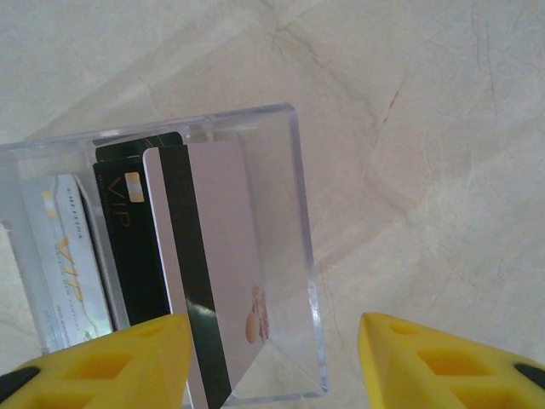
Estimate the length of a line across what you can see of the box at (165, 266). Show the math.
Actual size: about 14.1 cm
Edge pixels: (23, 283), (311, 249)
Size in pixels = sqrt((311 - 23)^2 + (283 - 249)^2) = 290 px
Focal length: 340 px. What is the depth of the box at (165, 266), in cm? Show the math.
Depth = focal length * actual size / size in pixels = 340 * 14.1 / 290 = 16.5 cm
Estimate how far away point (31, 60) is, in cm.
14.2
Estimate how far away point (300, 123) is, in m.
0.166
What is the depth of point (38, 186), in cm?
12.3
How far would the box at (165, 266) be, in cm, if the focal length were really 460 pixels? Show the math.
Depth = focal length * actual size / size in pixels = 460 * 14.1 / 290 = 22.4 cm
